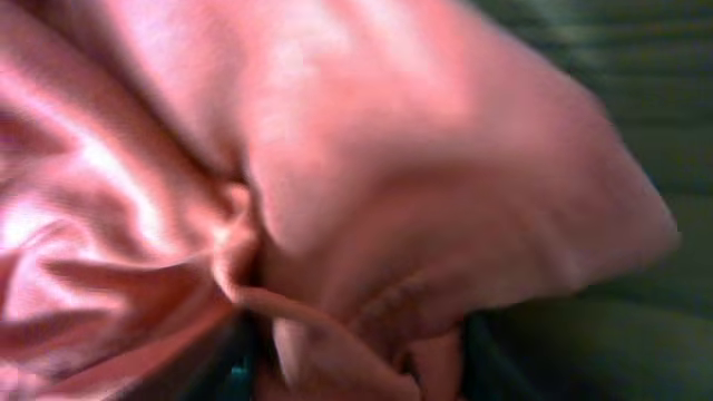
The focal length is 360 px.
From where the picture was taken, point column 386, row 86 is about 93 mm away.
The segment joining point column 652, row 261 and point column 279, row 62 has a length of 105 mm.
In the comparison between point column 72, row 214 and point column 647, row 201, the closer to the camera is point column 647, row 201.
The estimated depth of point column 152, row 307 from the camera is 102 mm.
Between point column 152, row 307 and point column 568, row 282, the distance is 111 mm.
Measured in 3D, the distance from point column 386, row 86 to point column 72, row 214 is 98 mm.
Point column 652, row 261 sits 85 mm from the camera.
